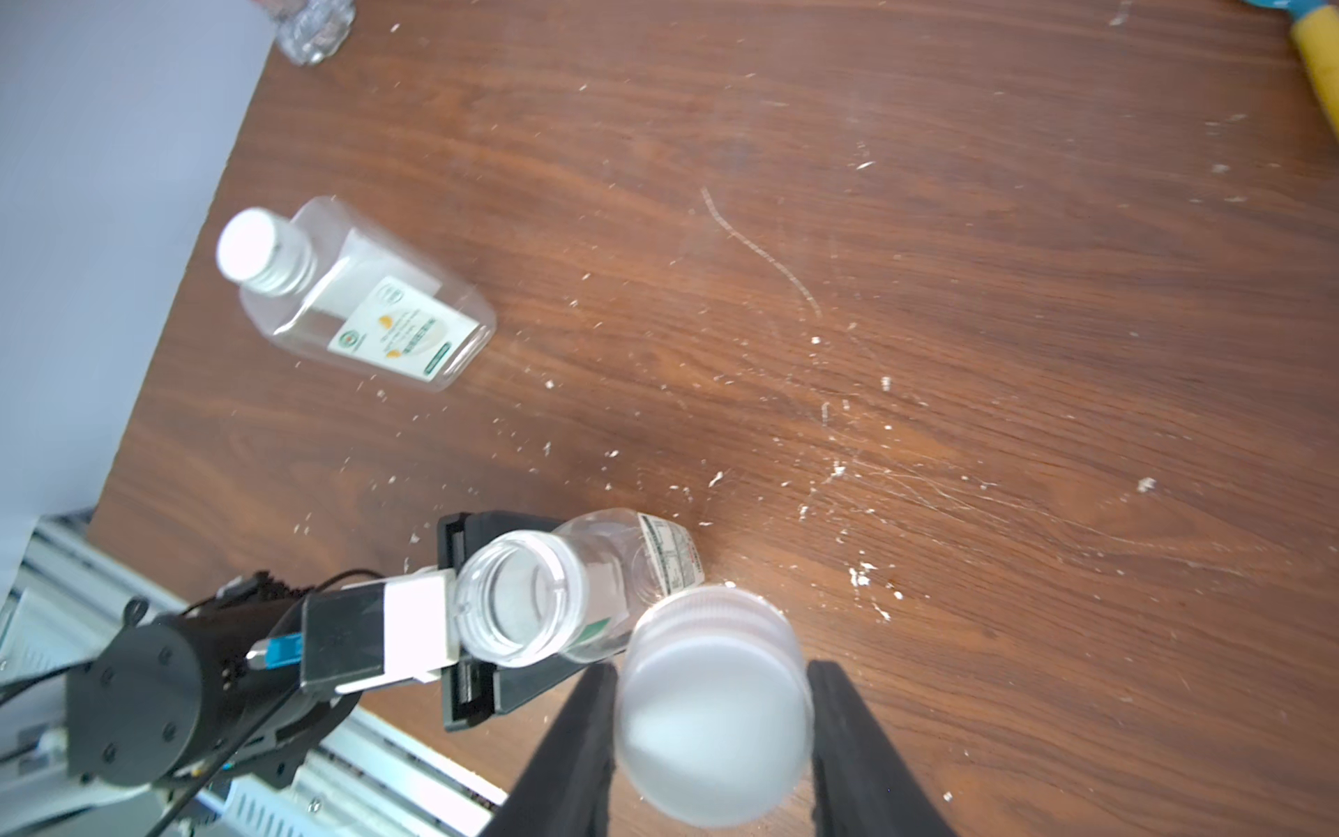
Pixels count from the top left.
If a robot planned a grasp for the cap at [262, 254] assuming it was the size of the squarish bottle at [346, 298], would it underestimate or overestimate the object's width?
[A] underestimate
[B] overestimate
B
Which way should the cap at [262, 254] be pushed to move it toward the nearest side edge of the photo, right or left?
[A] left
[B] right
A
